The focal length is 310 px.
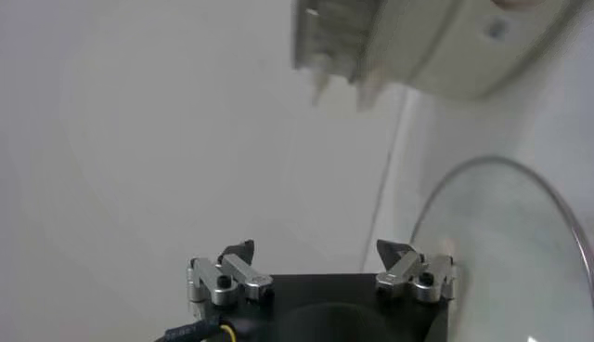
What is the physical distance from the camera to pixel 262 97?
66.0 centimetres

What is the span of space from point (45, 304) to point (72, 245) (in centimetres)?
15.8

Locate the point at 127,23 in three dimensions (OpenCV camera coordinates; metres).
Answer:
(-0.368, -0.320, 0.644)

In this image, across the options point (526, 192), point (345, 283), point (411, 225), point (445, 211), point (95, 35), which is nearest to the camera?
point (345, 283)

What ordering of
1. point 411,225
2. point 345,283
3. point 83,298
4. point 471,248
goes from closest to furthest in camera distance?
point 345,283 → point 471,248 → point 411,225 → point 83,298

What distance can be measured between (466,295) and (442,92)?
21.5cm

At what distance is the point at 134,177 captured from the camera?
67.6 cm

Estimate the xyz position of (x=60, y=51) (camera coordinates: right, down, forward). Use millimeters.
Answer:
(-513, -261, 646)

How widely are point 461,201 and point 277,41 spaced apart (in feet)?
1.63

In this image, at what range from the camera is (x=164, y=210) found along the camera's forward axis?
0.68 m

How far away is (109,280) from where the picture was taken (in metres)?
0.70

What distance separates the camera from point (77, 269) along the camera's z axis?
0.70 m

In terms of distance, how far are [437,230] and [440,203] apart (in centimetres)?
3.4

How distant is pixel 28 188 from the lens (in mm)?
676

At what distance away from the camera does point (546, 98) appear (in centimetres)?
25.1

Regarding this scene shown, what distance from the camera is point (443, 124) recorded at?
0.43 meters

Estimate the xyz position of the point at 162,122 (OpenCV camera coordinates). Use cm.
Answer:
(-29.9, -11.2, 66.2)

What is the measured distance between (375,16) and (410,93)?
40.2cm

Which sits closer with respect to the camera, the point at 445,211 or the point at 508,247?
the point at 508,247

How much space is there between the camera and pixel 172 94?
657 millimetres

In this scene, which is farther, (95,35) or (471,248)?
(95,35)

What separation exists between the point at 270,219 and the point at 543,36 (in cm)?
55.4
